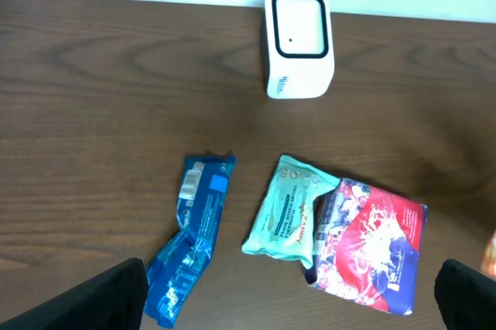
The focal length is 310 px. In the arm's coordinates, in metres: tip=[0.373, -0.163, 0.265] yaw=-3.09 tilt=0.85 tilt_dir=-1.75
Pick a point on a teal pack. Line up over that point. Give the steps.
Teal pack: at (282, 239)
Where the gripper would land: (225, 282)
Offset right in the image ≈ 0.055 m
Offset up in the image ≈ 0.044 m
Image right, in the arm's axes = (cos(yaw), sin(yaw)) = (cos(-3.09), sin(-3.09)) = (-0.999, -0.052)
Image up, in the arm's axes = (-sin(yaw), cos(yaw)) = (0.052, -0.999)
Move = offset right × image right + offset up × image up = 0.055 × (-0.999, -0.052) + 0.044 × (0.052, -0.999) = (-0.053, -0.047) m
Goal = tip + move = (0.373, -0.163) + (-0.053, -0.047) = (0.320, -0.210) m
Distance to move = √((-0.053)² + (-0.047)²) = 0.071 m
Lined up already (within 0.02 m)? 0.071 ≥ 0.02, so no
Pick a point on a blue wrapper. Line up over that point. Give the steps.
Blue wrapper: at (180, 263)
Where the gripper would land: (225, 282)
Offset right in the image ≈ -0.048 m
Offset up in the image ≈ 0.018 m
Image right, in the arm's axes = (cos(yaw), sin(yaw)) = (cos(-3.09), sin(-3.09)) = (-0.999, -0.052)
Image up, in the arm's axes = (-sin(yaw), cos(yaw)) = (0.052, -0.999)
Move = offset right × image right + offset up × image up = -0.048 × (-0.999, -0.052) + 0.018 × (0.052, -0.999) = (0.049, -0.015) m
Goal = tip + move = (0.373, -0.163) + (0.049, -0.015) = (0.422, -0.178) m
Distance to move = √(0.049² + (-0.015)²) = 0.051 m
Lined up already (within 0.02 m)? 0.051 ≥ 0.02, so no
